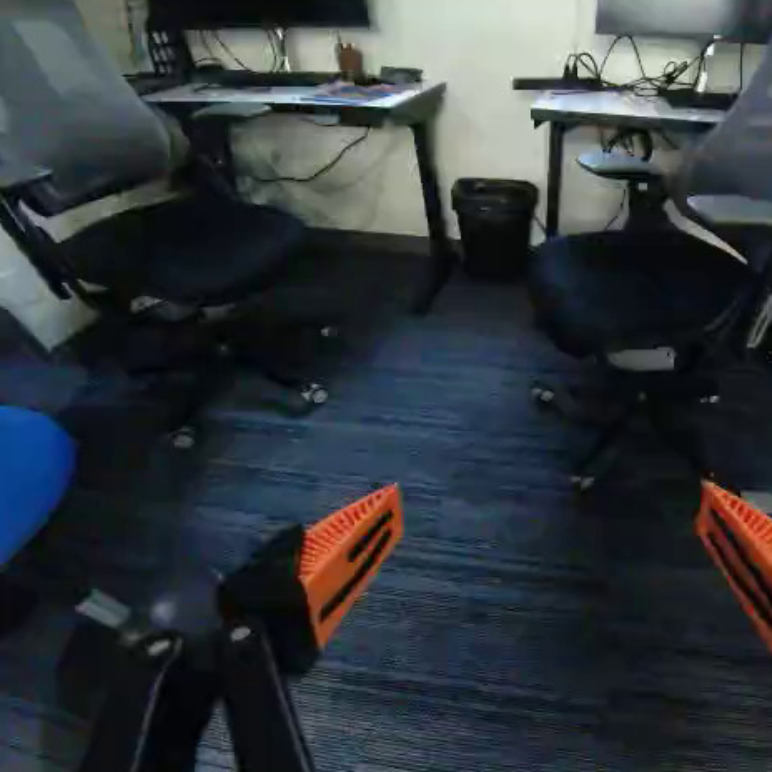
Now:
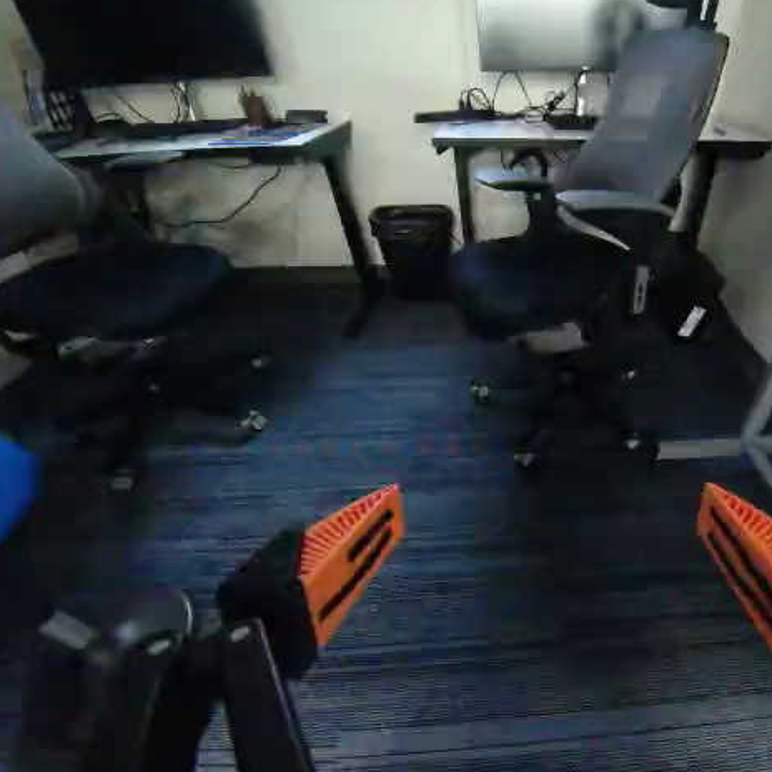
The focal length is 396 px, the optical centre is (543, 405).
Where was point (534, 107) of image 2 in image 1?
[648, 78]
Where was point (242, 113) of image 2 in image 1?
[336, 67]
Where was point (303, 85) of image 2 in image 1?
[401, 39]
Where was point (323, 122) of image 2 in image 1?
[417, 82]
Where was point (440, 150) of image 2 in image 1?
[537, 123]
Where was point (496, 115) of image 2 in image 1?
[603, 86]
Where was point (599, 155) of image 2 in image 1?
[729, 144]
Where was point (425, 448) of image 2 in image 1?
[478, 450]
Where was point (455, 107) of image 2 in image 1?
[559, 73]
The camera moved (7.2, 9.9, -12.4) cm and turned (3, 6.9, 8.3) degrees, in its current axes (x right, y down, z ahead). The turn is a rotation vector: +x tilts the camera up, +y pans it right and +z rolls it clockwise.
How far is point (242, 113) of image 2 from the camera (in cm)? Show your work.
Match in image 1: (336, 67)
Lens distortion: small
Corrected for the turn = (336, 67) rotated by (-3, -6.9, -8.3) degrees = (233, 114)
Shift in x = 233 - 242 = -9 px, too small to triangulate
Depth by eye ≈ 166.4 cm
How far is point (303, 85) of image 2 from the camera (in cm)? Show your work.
Match in image 1: (401, 39)
Lens distortion: small
Corrected for the turn = (401, 39) rotated by (-3, -6.9, -8.3) degrees = (301, 83)
Shift in x = 301 - 303 = -2 px, too small to triangulate
Depth by eye ≈ 162.3 cm
